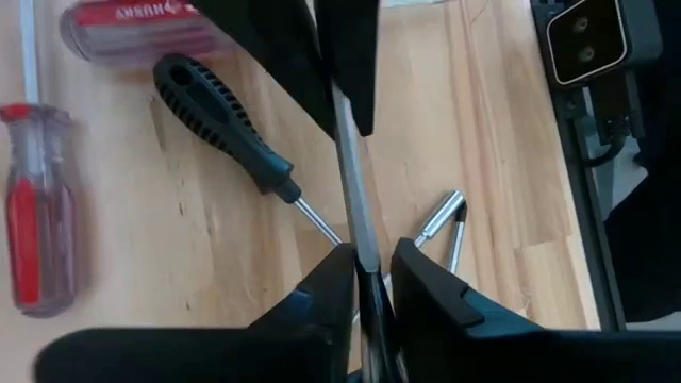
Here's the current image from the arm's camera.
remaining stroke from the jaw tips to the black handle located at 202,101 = 7.1 cm
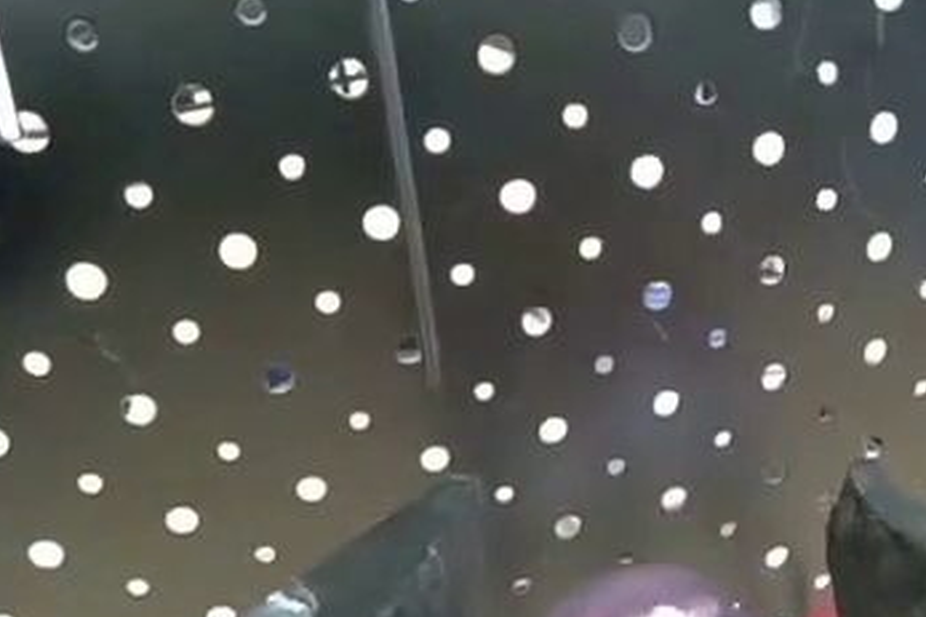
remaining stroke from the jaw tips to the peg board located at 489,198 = 6.6 cm
